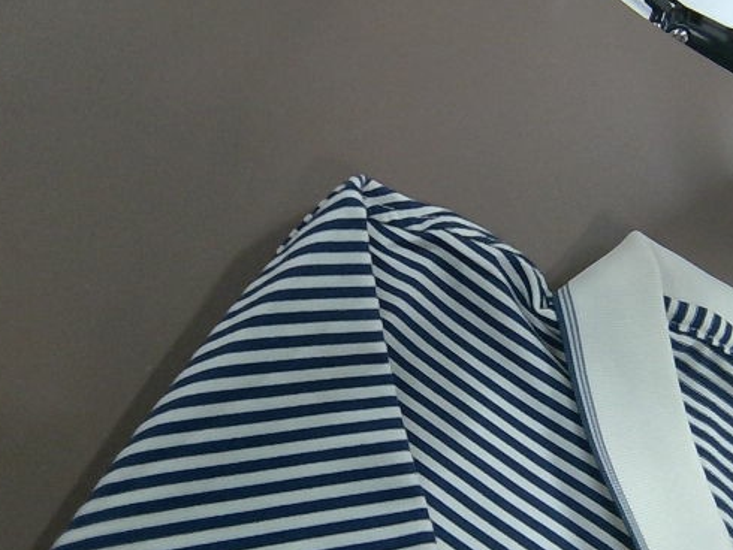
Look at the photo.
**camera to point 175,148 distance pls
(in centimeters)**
About 23.2 centimeters.

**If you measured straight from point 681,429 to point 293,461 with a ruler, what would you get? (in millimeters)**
Straight line: 136 millimeters.

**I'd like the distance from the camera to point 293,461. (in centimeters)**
It's about 19.1 centimeters away.

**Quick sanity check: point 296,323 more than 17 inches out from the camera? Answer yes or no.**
No

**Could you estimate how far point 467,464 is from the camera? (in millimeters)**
It's about 218 millimeters away.

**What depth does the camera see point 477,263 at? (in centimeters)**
Approximately 23.3 centimeters.

